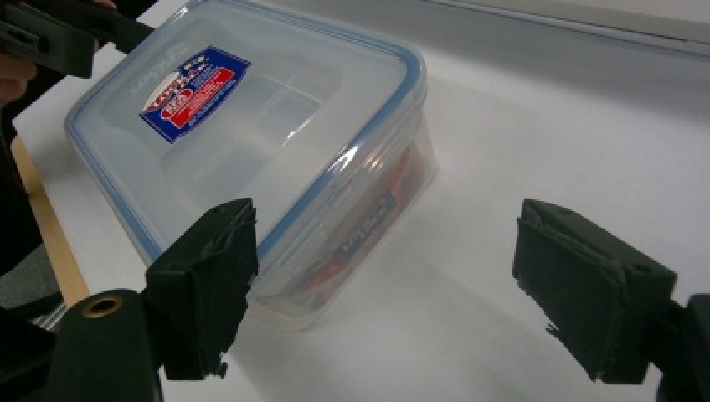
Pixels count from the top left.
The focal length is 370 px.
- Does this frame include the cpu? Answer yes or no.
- no
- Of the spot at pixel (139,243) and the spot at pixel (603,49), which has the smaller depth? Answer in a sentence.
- The spot at pixel (139,243) is closer to the camera.
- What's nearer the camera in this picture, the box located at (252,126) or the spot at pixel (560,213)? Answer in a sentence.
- I'd say the spot at pixel (560,213).
